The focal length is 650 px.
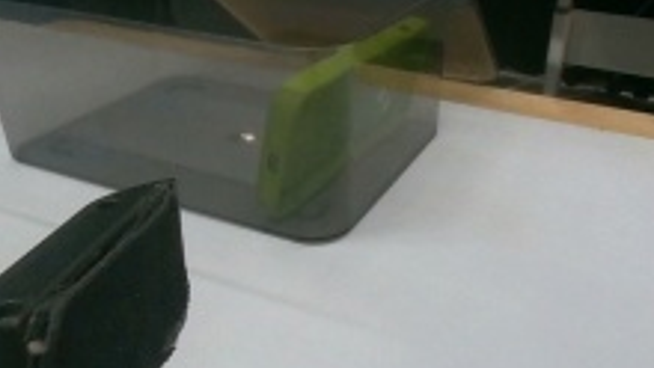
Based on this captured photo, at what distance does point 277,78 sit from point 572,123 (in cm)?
28.7

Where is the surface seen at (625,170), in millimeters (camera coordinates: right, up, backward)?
(182, 8, -377)

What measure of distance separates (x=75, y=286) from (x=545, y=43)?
1.913 metres

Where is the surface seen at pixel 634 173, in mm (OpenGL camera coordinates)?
(185, 6, -372)

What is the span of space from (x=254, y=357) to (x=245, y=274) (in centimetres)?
5.3

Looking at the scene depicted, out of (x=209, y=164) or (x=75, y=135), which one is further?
(x=75, y=135)

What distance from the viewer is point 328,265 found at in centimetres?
30.1

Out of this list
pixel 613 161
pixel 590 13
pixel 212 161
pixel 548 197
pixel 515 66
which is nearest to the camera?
pixel 212 161

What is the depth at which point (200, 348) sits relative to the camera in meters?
0.257

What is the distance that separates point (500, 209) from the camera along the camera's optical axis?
341mm

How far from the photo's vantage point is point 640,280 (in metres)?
0.283

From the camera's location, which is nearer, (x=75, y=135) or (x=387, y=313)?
(x=387, y=313)

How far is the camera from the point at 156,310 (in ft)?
0.286

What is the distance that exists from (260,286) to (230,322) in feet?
0.079

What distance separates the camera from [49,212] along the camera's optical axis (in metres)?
0.347

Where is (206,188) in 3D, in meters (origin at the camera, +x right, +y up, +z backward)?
(-0.059, -0.002, -0.330)

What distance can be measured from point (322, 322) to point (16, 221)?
17.5cm

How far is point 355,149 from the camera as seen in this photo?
0.304m

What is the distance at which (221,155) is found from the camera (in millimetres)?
316

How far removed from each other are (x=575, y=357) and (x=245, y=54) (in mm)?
184

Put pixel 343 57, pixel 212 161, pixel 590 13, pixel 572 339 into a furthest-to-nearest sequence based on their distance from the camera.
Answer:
pixel 590 13, pixel 212 161, pixel 343 57, pixel 572 339

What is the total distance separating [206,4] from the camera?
19.34 inches

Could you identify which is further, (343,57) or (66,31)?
(66,31)
